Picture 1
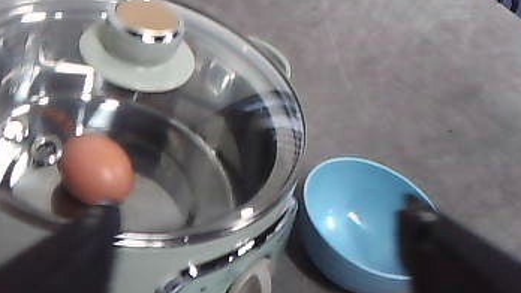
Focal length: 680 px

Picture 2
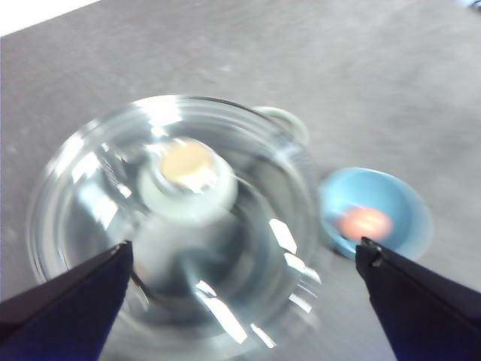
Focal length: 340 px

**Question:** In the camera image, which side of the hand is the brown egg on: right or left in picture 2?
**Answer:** Right.

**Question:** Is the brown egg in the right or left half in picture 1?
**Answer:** Left.

